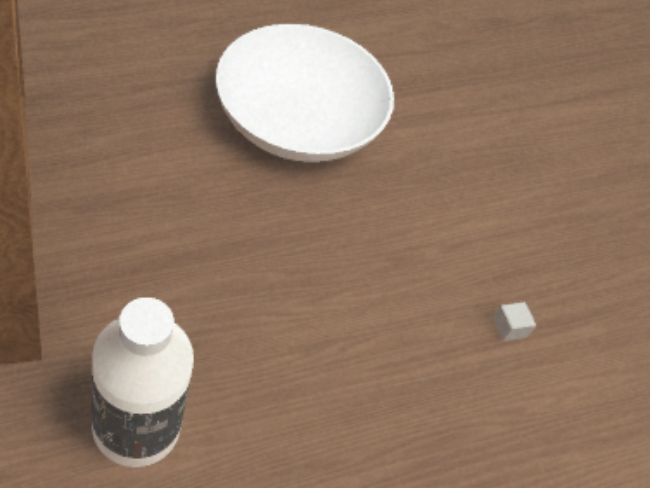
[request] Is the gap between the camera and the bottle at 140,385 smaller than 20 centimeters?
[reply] no
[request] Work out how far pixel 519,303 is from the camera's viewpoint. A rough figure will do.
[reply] 71 centimeters
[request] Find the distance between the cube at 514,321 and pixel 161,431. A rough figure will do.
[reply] 29 centimeters
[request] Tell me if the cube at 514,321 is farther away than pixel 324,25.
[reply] no
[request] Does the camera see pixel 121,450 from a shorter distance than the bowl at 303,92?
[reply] yes
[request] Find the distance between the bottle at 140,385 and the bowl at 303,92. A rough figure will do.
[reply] 39 centimeters
